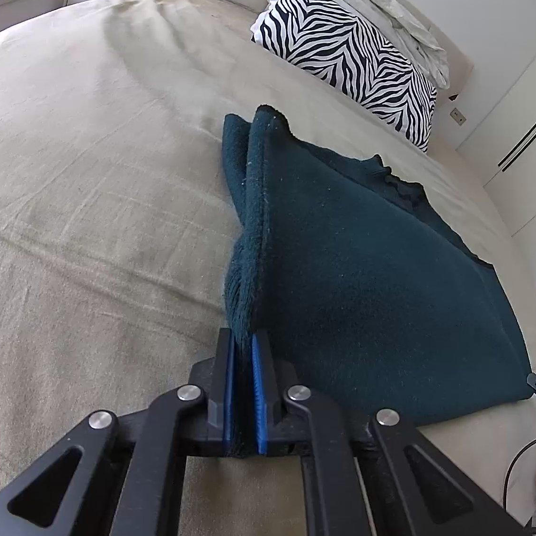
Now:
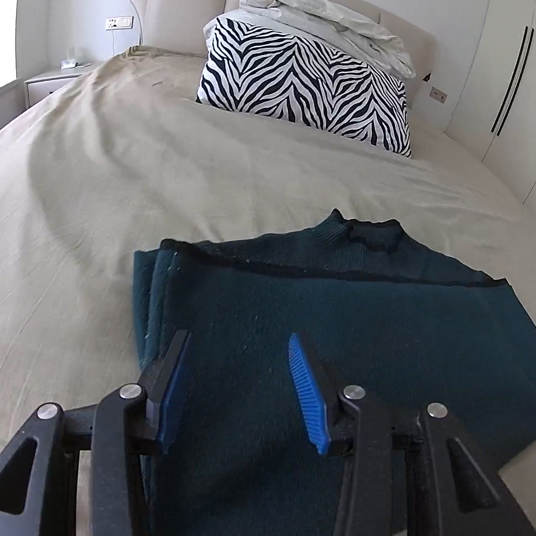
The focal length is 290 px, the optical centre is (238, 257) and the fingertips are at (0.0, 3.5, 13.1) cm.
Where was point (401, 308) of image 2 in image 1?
[425, 243]
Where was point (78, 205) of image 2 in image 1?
[158, 72]
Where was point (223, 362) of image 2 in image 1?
[308, 209]
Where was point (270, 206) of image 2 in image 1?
[324, 136]
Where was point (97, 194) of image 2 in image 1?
[175, 71]
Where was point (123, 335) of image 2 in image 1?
[211, 175]
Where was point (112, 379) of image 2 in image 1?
[202, 206]
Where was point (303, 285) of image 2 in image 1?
[358, 193]
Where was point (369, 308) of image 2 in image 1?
[404, 231]
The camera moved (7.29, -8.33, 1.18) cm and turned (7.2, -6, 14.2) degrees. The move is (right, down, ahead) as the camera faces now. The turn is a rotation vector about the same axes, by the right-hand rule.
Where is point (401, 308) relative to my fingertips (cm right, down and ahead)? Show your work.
In image 1: (425, 243)
Lens distortion: too large to triangulate
Depth: about 24.5 cm
Right of the camera: about 15.7 cm
Down from the camera: about 4.9 cm
From the fingertips = (right, down, depth) - fingertips = (15.7, 4.9, 24.5) - (0.0, 3.5, 13.1) = (15.7, 1.4, 11.4) cm
Is that point where the fingertips would close? no
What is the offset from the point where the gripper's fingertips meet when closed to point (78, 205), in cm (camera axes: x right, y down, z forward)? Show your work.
In image 1: (158, 72)
Lens distortion: large, but it has little effect on this depth
Without the rotation = (158, 72) rotated by (-7.2, 6, -14.2) degrees = (159, 143)
Shift in x = 159 - 78 = 81 px
Pixels from centre = 159 - 238 = -79 px
Depth = (focal length * move right - pixels from centre * move ahead) / shift = (290 * 7.29 - (-79) * 1.18) / 81 = (2114.1 - (-93.22)) / 81 = 2207.32 / 81 = 27.3 cm
Right of the camera: about -17.1 cm
Down from the camera: about -5.6 cm
From the fingertips = (right, down, depth) - fingertips = (-17.1, -5.6, 27.3) - (0.0, 3.5, 13.1) = (-17.1, -9.1, 14.2) cm
Is that point where the fingertips would close? no
